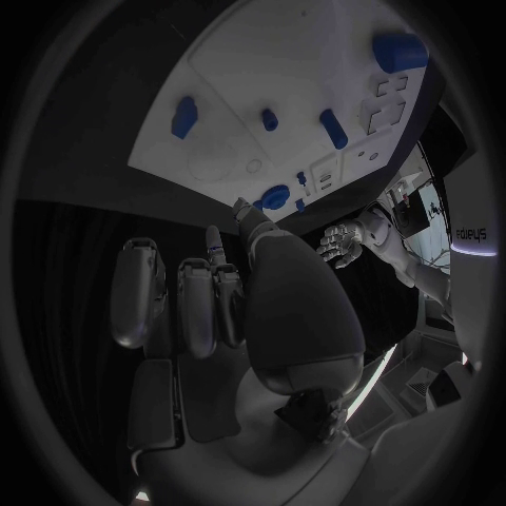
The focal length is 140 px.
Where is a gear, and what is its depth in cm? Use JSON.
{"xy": [274, 197], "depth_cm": 27.1}
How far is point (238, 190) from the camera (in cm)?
23.6
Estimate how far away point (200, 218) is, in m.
0.283
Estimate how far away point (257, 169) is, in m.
0.199
